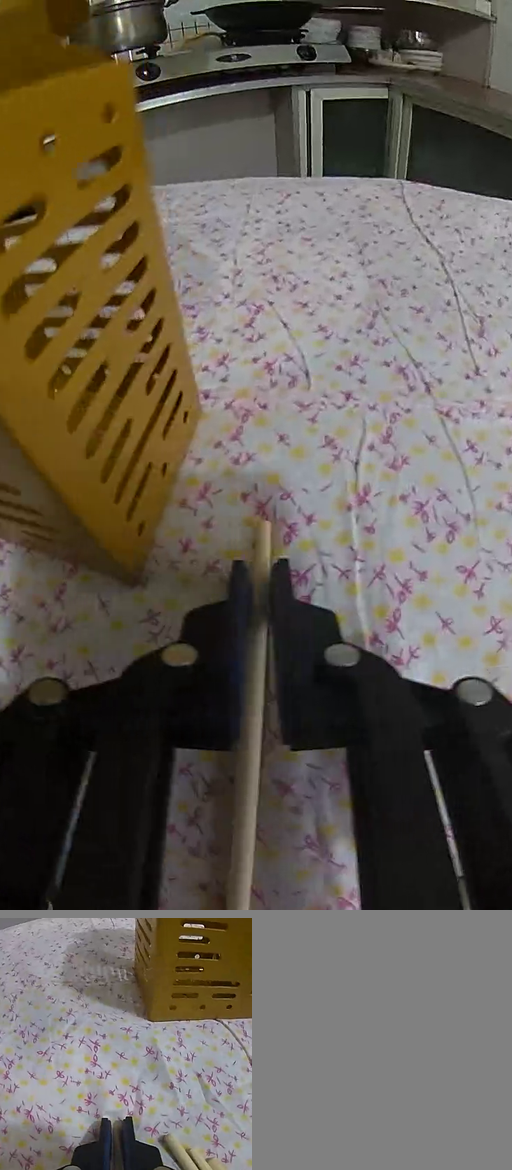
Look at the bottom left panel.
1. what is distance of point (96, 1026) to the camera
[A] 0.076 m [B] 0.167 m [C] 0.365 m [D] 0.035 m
B
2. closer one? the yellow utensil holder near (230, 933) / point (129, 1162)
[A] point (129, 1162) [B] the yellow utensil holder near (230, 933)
A
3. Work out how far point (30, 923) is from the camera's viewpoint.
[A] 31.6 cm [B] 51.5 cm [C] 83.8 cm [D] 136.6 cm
A
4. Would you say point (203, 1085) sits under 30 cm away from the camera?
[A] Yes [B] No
A
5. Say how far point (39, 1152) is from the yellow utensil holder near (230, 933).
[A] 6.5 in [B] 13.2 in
A
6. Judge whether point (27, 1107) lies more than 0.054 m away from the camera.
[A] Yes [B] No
A
